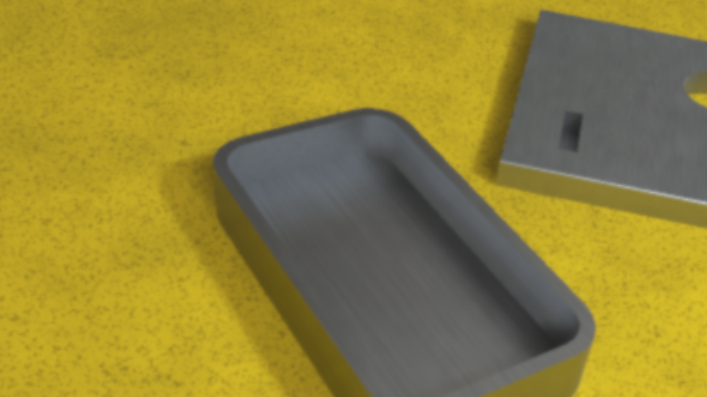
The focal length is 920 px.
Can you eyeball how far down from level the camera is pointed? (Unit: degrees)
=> 39
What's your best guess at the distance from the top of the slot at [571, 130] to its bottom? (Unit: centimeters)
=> 1.3
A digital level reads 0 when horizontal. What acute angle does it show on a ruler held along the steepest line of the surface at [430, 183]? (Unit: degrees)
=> 90
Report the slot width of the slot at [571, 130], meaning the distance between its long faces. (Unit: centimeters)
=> 1.0
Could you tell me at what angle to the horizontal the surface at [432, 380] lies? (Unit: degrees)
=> 0
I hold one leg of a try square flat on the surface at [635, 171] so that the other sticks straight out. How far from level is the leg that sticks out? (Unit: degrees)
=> 90
